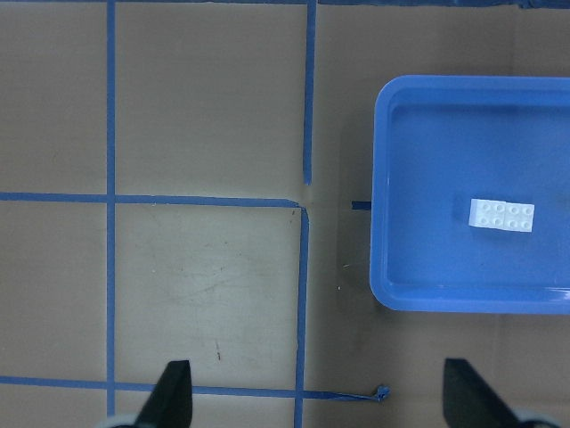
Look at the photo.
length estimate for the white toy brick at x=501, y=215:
6.8 cm
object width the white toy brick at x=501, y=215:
3.2 cm
